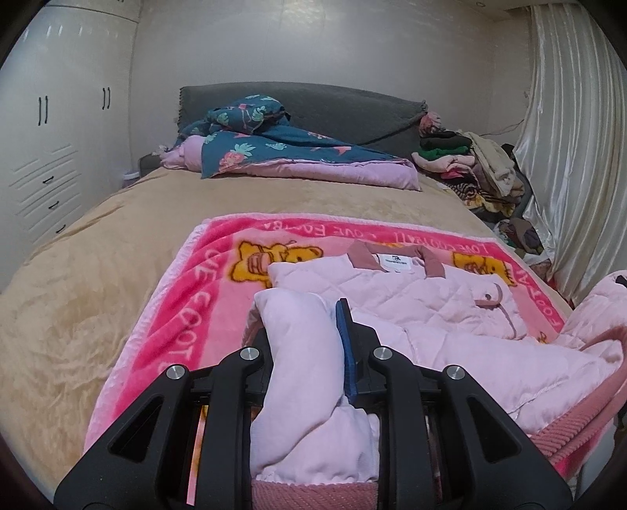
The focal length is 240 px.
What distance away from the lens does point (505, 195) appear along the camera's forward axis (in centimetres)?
126.8

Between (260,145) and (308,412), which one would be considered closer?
(308,412)

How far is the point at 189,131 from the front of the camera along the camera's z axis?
4.456ft

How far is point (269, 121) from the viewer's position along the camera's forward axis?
1289mm

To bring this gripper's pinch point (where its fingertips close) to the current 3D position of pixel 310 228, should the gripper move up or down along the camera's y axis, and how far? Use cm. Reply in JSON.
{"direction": "up", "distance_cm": 9.2}

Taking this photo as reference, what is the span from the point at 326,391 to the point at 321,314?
0.112ft

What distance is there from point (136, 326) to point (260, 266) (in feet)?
0.94

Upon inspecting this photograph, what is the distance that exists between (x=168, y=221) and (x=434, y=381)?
824mm

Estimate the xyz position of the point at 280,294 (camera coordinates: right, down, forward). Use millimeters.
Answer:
(-14, 20, 103)

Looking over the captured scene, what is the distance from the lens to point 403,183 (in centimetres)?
122.0

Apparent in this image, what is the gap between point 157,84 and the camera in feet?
5.06

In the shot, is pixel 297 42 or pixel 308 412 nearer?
pixel 308 412

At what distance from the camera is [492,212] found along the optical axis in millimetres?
1453

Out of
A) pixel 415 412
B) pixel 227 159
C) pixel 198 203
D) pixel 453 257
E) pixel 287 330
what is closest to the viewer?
pixel 415 412

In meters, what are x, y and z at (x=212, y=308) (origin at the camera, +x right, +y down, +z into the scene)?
(-0.176, 0.104, 0.390)

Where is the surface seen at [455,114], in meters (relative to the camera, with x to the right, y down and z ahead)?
(1.423, -1.341, 1.814)

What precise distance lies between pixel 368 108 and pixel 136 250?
6.257ft

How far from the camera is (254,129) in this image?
125.7 centimetres

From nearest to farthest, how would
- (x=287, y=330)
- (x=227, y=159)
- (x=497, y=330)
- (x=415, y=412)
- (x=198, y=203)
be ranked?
1. (x=415, y=412)
2. (x=287, y=330)
3. (x=497, y=330)
4. (x=198, y=203)
5. (x=227, y=159)

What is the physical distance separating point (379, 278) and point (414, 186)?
103.7 centimetres

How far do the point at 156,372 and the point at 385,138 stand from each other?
80.67 inches

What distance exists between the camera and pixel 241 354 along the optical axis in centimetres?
7.8

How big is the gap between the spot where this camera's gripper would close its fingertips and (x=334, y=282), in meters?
0.26

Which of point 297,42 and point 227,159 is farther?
point 297,42

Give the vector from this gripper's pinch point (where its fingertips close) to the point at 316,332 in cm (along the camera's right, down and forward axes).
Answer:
(0.2, -0.4, -4.4)

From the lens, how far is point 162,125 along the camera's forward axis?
1.77 m

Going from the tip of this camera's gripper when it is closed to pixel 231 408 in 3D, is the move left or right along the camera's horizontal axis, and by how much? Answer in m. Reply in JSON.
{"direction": "left", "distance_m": 0.022}
